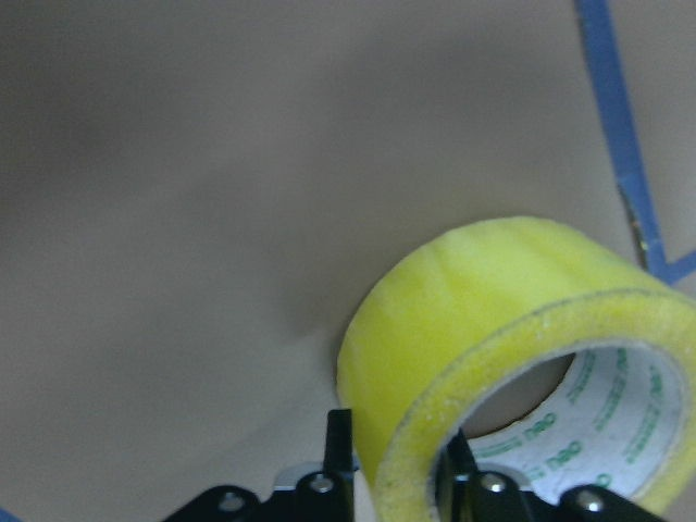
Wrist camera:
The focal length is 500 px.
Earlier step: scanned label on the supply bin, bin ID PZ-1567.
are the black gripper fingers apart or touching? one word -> Apart
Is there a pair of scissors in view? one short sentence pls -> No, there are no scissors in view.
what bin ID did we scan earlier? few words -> Bin ID PZ-1567
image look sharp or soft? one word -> Soft
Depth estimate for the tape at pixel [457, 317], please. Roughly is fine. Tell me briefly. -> It's 5 inches away.
